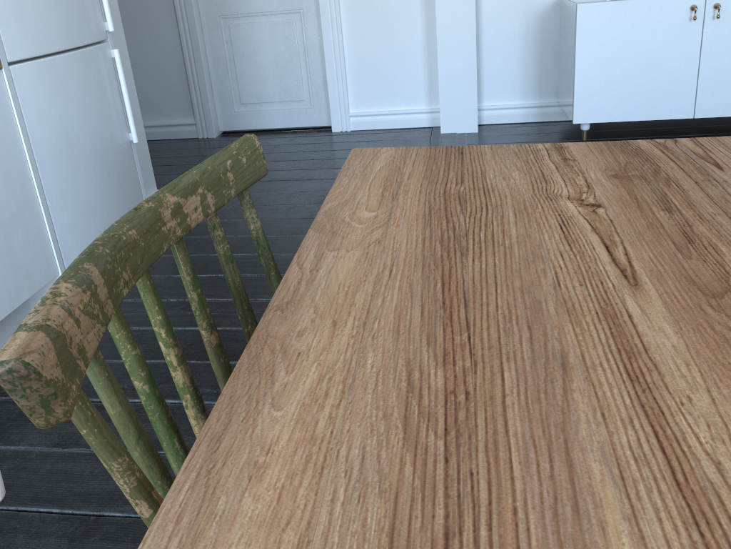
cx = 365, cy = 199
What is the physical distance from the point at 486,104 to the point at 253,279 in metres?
2.24

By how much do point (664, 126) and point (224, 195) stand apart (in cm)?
345

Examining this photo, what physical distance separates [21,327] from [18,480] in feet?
4.23

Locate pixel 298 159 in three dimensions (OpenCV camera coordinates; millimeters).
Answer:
(-384, -229, 3574)

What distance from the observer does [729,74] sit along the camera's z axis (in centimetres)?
315

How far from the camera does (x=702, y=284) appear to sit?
0.56 m

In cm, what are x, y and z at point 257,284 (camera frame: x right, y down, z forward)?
(-37, 29, 218)

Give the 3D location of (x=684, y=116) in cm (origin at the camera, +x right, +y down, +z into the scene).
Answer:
(165, -43, 325)

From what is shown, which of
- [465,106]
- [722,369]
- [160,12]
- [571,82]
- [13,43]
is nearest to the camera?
[722,369]

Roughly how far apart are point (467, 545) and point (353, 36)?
3744 mm

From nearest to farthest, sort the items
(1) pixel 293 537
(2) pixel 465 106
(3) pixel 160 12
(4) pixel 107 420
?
(1) pixel 293 537, (4) pixel 107 420, (2) pixel 465 106, (3) pixel 160 12

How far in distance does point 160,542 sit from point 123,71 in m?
2.54

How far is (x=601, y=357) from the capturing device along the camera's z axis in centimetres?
47

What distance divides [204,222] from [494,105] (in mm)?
2009

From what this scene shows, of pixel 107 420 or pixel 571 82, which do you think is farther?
pixel 571 82

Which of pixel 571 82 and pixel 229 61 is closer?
pixel 571 82

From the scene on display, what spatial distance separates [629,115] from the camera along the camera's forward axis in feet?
10.8

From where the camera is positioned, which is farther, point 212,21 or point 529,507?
point 212,21

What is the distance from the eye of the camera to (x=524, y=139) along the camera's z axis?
3565 mm

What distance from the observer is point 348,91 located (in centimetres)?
401

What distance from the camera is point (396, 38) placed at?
3851 mm

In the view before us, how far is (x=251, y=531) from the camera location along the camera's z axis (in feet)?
1.14

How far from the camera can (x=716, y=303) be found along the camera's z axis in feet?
1.74
